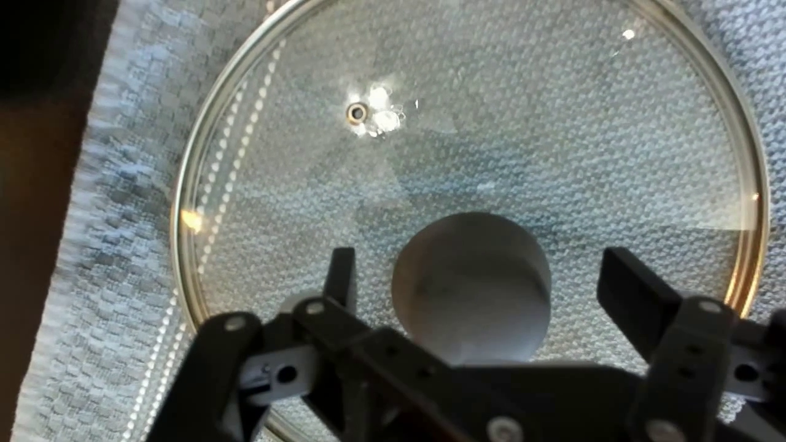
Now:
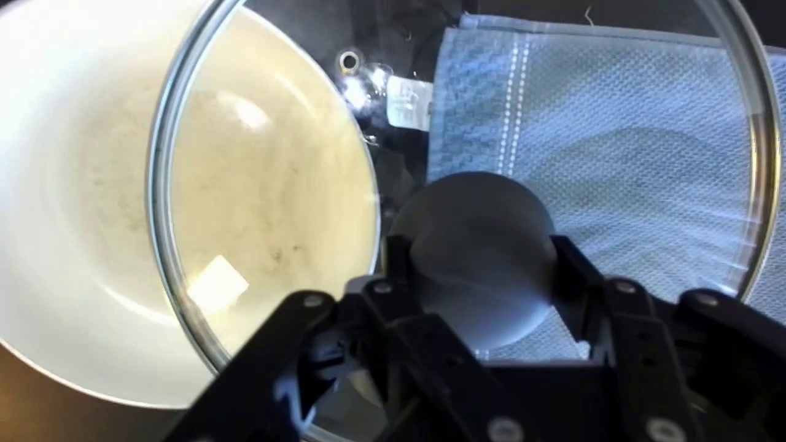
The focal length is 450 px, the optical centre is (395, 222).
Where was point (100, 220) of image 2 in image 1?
out of view
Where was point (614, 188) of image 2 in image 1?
[490, 82]
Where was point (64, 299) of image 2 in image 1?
out of view
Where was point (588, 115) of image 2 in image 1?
out of view
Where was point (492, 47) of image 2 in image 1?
out of view
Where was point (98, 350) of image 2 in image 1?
out of view
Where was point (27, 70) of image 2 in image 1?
out of view
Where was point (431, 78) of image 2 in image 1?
out of view
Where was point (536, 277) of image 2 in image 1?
moved
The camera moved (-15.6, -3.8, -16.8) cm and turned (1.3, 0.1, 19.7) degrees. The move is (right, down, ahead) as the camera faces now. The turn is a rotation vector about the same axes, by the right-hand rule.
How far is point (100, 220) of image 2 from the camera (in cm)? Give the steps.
Same point in image 1: out of view, so can't triangulate
Depth by eye ~ 33.4 cm
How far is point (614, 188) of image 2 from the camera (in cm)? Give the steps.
Same point in image 1: (490, 82)
Lens distortion: small
Without the rotation = (490, 82) rotated by (-1.3, -0.1, -19.7) degrees = (438, 70)
Shift in x = 438 - 614 = -176 px
Pixels from centre = 438 - 395 = 43 px
Depth = (focal length * move right - pixels from centre * move ahead) / shift = (450 * (-15.6) - 43 * (-16.8)) / (-176) = (-7020 - (-722.4)) / (-176) = -6297.6 / (-176) = 35.8 cm
